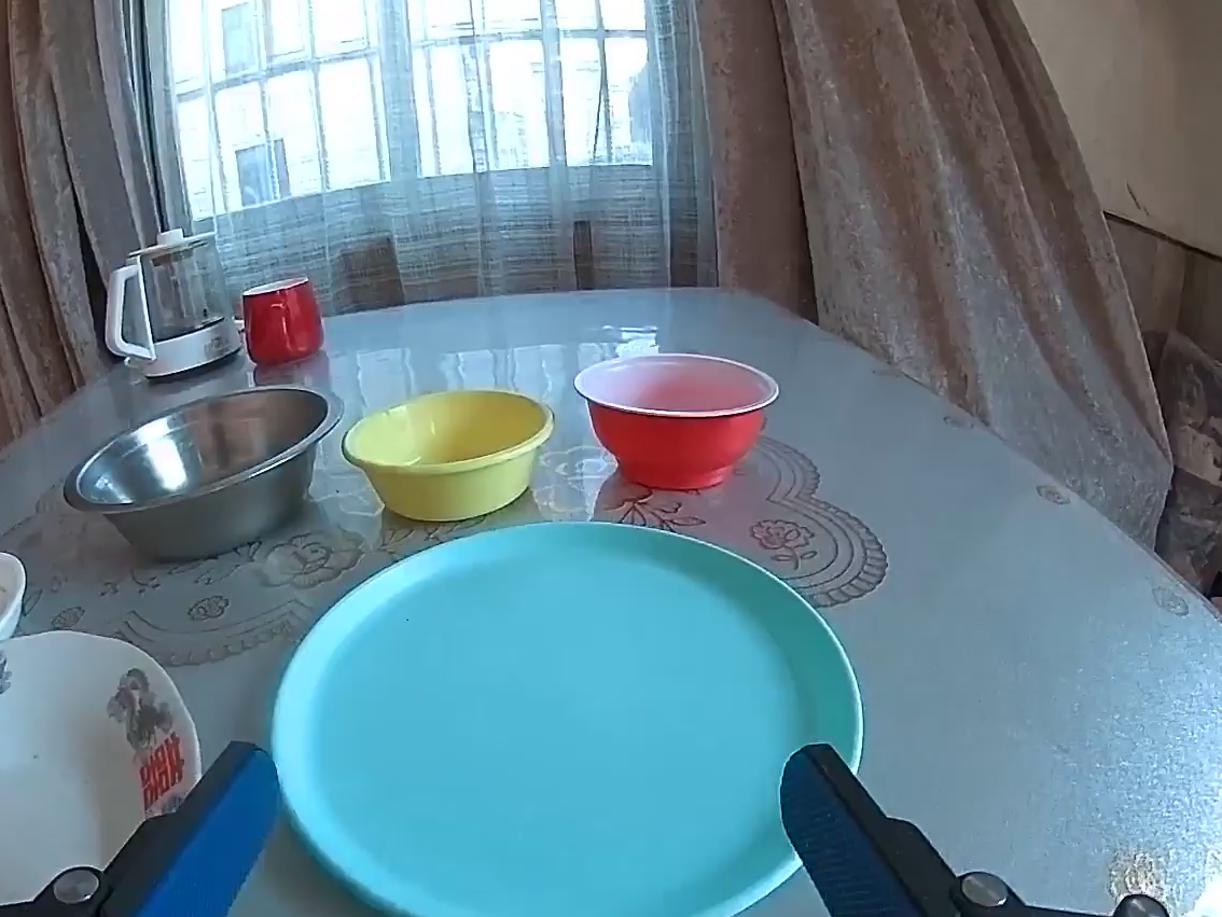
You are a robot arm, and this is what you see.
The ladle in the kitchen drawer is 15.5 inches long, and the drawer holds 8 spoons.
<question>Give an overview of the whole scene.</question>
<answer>A shiny gray table holds a round teal plate, several bowls, a red mug and a kettle with a white base. Behind it is a window with sheer curtains, framed by heavier brownish drapes. The two jaws of a gripper reach in from the bottom of the view.</answer>
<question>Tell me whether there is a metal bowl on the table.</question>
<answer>Yes, there is a shiny metal bowl on the left side of the table.</answer>
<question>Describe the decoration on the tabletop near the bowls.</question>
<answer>The tabletop has flowers and curving scalloped lines on it.</answer>
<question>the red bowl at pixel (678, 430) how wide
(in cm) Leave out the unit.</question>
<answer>9.3</answer>
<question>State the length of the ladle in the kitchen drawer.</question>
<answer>15.5 inches</answer>
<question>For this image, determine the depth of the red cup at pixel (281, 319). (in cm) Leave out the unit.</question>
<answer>65.2</answer>
